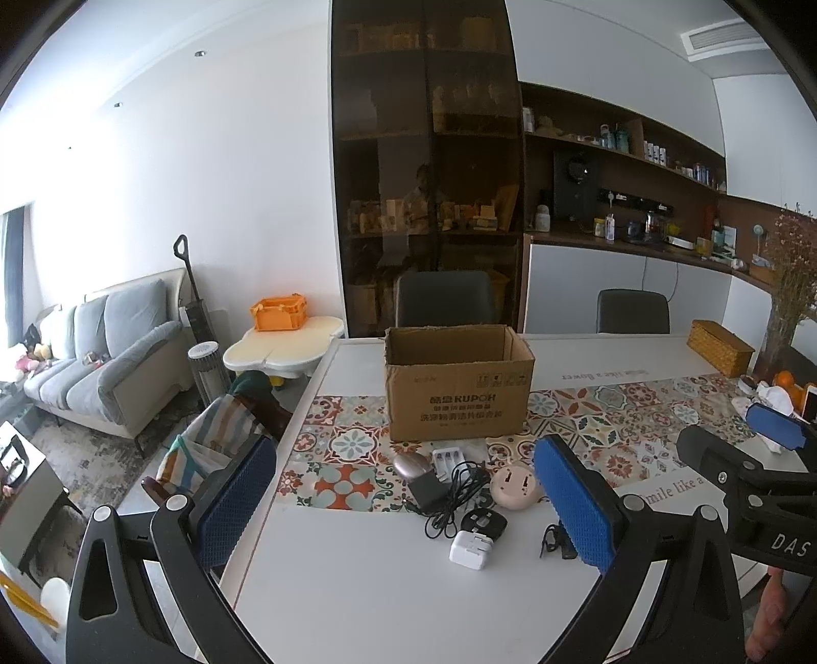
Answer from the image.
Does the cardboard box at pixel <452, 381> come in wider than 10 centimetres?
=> yes
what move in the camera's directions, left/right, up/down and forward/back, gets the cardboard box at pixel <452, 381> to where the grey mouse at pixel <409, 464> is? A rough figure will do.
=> left 6 centimetres, down 12 centimetres, back 2 centimetres
